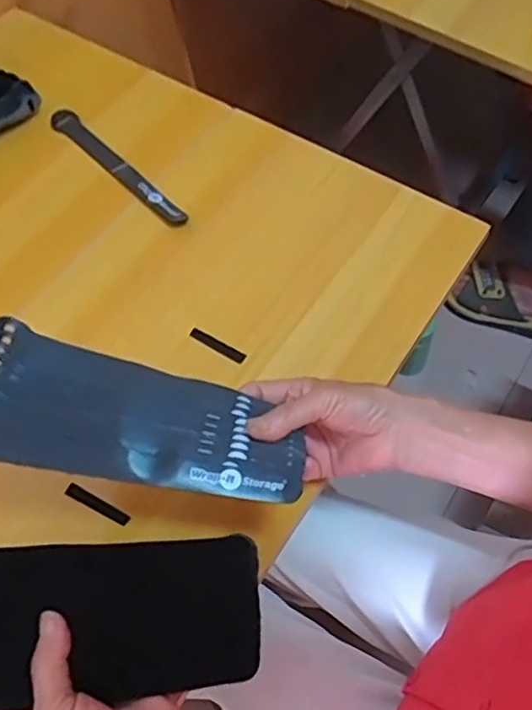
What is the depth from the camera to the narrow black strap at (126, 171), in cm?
62.1
